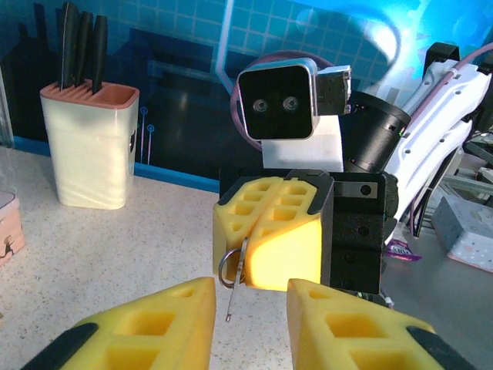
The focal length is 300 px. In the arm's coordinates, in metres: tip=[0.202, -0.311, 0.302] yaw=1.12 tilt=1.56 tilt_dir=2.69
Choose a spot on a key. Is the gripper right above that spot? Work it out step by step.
Key: pixel (238, 276)
Where the gripper would land: below the picture
Offset right in the picture ≈ -0.003 m
Offset up in the picture ≈ 0.015 m
Picture right, in the arm's axes = (cos(yaw), sin(yaw)) = (cos(1.12), sin(1.12)) = (0.436, 0.900)
Picture up, in the arm's axes = (-sin(yaw), cos(yaw)) = (-0.900, 0.436)
Move = offset right * picture right + offset up * picture up = -0.003 * (0.436, 0.900) + 0.015 * (-0.900, 0.436) = (-0.015, 0.004) m
New position = tip + move = (0.202, -0.311) + (-0.015, 0.004) = (0.187, -0.307) m
Distance to move = sqrt((-0.015)^2 + 0.004^2) = 0.016 m
Lined up (within 0.02 m)? 0.016 < 0.02, so yes
